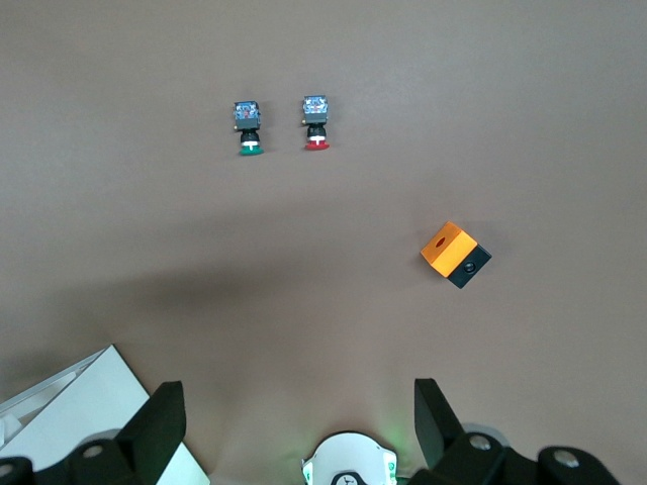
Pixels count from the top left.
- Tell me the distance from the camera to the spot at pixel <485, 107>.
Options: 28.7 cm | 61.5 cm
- 61.5 cm
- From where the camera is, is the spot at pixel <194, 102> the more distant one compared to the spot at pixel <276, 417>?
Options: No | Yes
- No
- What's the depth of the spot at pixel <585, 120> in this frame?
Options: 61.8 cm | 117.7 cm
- 61.8 cm
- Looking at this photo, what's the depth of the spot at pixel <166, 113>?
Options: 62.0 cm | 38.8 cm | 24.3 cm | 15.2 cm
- 62.0 cm
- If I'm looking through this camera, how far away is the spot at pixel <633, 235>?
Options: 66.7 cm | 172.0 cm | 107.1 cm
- 66.7 cm
